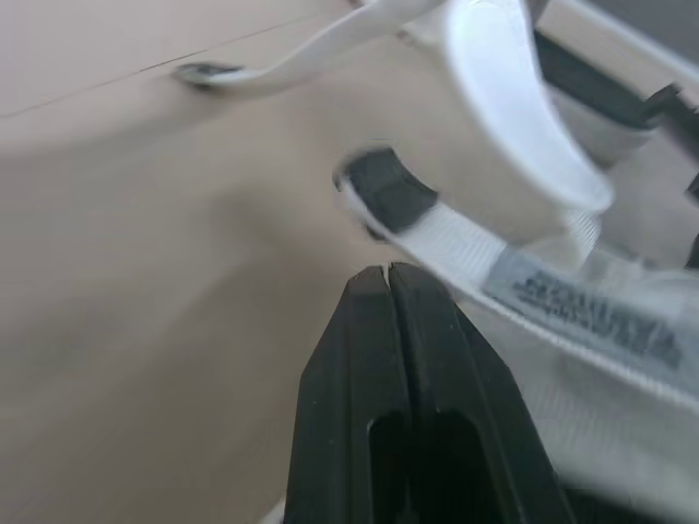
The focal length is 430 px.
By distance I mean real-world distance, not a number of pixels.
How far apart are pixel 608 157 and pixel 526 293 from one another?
0.844 ft

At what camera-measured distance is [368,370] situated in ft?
0.197

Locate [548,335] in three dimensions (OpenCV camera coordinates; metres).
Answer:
(0.037, 0.014, 0.082)

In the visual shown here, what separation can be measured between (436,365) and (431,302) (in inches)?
0.57

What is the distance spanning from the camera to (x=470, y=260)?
0.097m

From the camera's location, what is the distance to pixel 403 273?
0.269 ft

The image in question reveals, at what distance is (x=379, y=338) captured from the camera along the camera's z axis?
0.213ft

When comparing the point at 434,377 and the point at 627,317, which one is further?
the point at 627,317

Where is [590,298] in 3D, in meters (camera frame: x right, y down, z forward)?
(0.045, 0.007, 0.082)

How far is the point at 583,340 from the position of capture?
0.264ft

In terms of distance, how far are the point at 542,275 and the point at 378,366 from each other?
0.045m

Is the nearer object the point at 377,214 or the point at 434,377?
the point at 434,377

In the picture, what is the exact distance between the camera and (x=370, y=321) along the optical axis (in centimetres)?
6.9

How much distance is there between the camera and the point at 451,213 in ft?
0.358

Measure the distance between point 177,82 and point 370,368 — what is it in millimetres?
173

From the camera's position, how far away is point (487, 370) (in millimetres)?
63

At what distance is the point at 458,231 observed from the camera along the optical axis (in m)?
0.104

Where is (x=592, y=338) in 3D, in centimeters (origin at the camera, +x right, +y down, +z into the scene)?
(4.5, 1.5, 8.0)
